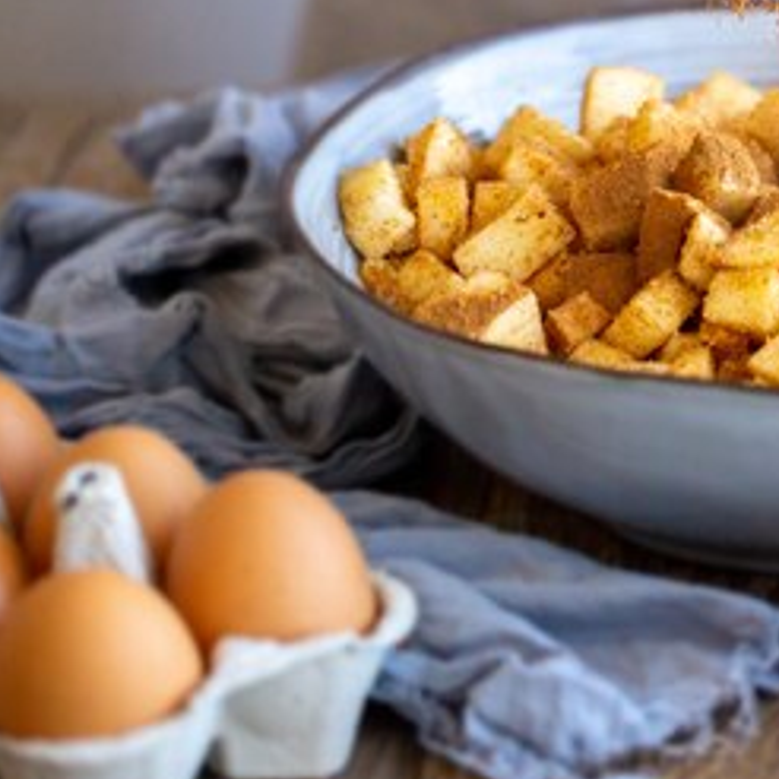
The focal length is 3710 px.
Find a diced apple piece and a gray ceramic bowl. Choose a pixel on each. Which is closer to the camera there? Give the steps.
Diced apple piece: pixel (517, 239), depth ~ 88.3 cm
Gray ceramic bowl: pixel (771, 435), depth ~ 79.0 cm
Comparison: 79.0 < 88.3
Closer: gray ceramic bowl
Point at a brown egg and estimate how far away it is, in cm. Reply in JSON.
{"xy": [87, 660], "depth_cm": 72.7}
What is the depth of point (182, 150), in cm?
103.1
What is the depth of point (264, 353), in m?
0.950
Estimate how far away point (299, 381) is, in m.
0.938
